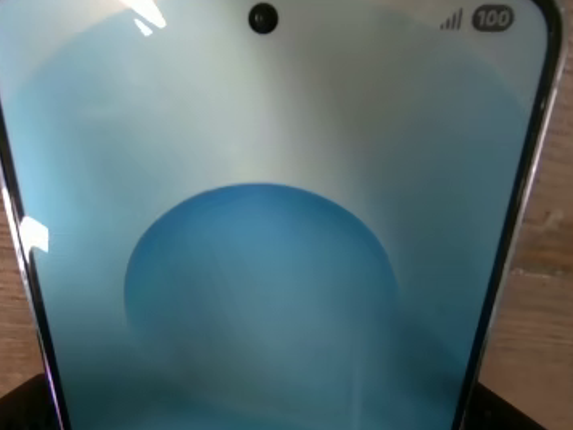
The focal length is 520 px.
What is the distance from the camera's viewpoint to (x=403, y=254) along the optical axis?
0.07 metres

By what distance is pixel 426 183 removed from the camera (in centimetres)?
6.6

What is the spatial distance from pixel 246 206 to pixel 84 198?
0.02m

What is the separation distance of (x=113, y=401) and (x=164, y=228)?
0.103ft

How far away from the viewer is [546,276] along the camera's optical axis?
123 mm

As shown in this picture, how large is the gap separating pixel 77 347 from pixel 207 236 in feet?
0.09

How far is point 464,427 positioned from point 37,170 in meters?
0.08

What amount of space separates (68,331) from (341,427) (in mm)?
45

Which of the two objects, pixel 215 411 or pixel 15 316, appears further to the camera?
pixel 15 316

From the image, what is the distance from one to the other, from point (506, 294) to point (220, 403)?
77mm

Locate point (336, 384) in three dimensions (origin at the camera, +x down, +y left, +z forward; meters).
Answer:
(0.026, -0.007, 0.079)

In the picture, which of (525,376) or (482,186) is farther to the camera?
(525,376)

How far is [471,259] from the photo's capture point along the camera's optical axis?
0.234ft

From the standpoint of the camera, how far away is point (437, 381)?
0.08 meters

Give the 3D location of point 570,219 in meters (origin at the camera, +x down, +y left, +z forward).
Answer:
(0.001, -0.062, 0.116)

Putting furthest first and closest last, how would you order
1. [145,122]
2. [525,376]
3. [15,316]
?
[525,376]
[15,316]
[145,122]

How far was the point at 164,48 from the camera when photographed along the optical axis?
0.06m

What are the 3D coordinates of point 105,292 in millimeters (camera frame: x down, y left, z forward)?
(11, 25, 70)

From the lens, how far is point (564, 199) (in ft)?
0.37

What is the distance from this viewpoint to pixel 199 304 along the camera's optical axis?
72mm

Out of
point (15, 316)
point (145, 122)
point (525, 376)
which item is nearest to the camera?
point (145, 122)

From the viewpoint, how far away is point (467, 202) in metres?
0.07
